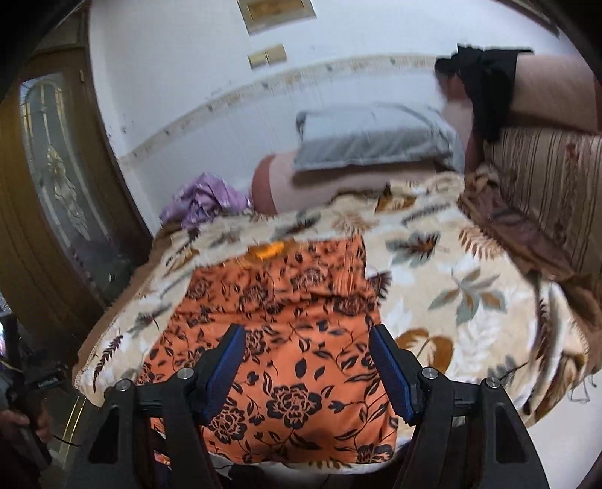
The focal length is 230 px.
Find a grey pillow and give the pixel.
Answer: [376, 139]
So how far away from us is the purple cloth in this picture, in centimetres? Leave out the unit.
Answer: 83.5
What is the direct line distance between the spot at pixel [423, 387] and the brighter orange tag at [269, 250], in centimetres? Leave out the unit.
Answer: 59.9
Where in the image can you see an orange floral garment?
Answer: [286, 338]
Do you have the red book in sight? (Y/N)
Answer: N.
